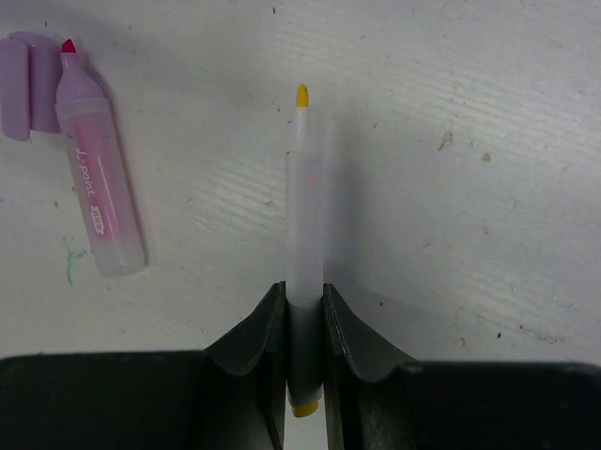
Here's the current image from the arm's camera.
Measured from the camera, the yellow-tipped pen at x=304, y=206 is 11.9cm away.
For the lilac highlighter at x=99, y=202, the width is 2.3cm.
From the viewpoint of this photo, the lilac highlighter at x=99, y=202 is 15.9cm away.
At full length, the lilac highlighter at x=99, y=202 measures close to 10.1cm.
